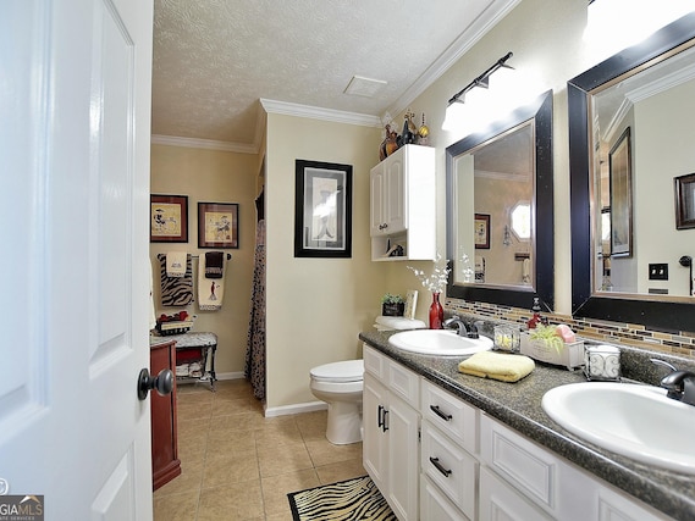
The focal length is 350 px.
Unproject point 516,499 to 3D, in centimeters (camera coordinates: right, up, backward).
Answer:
(43, -60, -86)

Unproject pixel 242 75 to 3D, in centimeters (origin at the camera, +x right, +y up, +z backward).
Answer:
(-73, 130, -244)

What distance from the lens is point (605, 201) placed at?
1.23 m

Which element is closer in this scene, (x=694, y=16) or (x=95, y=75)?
(x=95, y=75)

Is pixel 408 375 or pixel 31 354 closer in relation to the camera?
pixel 31 354

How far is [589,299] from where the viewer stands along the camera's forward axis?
1282 mm

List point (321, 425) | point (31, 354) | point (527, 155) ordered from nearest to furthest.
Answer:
1. point (31, 354)
2. point (527, 155)
3. point (321, 425)

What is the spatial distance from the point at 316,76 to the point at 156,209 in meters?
2.28

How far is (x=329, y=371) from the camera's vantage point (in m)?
2.40

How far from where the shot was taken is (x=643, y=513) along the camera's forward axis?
1.94 feet

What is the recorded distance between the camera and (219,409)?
306 cm

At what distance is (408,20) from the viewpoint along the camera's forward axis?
1.85m

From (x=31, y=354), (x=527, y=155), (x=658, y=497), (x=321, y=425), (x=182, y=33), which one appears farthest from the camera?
(x=321, y=425)

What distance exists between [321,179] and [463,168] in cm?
132

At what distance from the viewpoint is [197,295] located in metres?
3.76

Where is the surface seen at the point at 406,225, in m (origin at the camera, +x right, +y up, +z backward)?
(0.39, 0.24, -2.29)

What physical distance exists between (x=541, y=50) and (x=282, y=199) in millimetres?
2019

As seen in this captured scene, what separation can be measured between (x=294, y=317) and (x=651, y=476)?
2539 mm

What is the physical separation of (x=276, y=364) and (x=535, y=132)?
2430 mm

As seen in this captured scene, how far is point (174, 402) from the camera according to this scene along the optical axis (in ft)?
6.71

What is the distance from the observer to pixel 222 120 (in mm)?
3229

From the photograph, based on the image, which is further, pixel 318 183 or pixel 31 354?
pixel 318 183

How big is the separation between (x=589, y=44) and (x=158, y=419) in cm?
271
